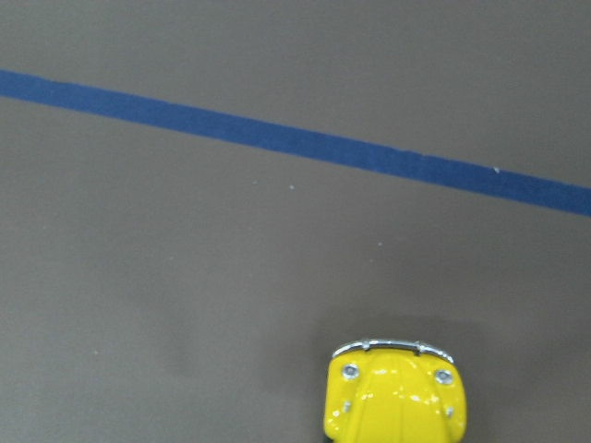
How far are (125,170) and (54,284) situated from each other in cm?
5.5

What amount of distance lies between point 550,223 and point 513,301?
0.033 m

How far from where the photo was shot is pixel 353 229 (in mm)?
166

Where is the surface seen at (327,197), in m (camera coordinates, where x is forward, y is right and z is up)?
(0.165, 0.012, 0.010)

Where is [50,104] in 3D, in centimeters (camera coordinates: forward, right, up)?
(16.8, -9.6, 4.7)

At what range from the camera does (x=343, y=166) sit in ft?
0.538

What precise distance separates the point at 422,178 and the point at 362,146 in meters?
0.026

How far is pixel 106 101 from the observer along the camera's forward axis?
0.546ft

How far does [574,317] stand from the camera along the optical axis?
0.541ft

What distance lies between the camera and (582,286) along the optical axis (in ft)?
0.538

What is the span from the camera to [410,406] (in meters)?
0.132

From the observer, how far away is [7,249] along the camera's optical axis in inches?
6.82

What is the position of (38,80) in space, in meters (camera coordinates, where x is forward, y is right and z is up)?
(0.167, -0.101, 0.056)

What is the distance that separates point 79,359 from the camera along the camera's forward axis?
17.5 cm

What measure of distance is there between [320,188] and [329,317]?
5.1cm

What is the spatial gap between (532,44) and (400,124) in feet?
0.183

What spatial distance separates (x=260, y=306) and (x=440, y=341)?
7.2 cm

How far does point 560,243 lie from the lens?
0.163 meters
